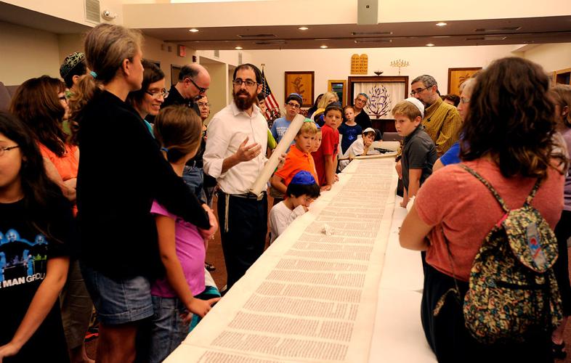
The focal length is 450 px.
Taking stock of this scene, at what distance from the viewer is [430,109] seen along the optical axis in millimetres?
3572

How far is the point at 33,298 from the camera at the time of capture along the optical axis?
1.25 metres

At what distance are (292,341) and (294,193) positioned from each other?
1.52 metres

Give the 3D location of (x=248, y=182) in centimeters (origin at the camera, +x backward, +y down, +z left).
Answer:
(-252, 1, 21)

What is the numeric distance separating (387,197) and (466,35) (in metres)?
6.15

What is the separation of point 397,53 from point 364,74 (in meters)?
1.09

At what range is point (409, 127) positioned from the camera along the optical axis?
2.48 meters

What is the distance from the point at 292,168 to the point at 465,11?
4.70 metres

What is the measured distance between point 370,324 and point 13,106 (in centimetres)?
168

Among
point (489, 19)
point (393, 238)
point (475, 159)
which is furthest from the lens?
point (489, 19)

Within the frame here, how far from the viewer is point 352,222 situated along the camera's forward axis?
2.29 meters

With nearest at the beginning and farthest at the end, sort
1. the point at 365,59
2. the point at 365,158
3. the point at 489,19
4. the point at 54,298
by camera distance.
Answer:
the point at 54,298 < the point at 365,158 < the point at 489,19 < the point at 365,59

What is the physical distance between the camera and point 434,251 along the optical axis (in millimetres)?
1142

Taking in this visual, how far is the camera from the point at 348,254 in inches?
71.1

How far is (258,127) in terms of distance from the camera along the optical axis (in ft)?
8.50

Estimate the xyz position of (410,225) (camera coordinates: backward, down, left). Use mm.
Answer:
(-1122, 110, -314)

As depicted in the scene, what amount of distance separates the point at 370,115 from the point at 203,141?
10.2m

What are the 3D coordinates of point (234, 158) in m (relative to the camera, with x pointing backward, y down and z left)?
(-2.26, -0.12, 0.26)

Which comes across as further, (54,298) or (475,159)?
(54,298)

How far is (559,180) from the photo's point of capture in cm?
108

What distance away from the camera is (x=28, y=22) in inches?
226

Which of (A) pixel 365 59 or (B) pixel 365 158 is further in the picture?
(A) pixel 365 59

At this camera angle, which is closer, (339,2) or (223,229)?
(223,229)
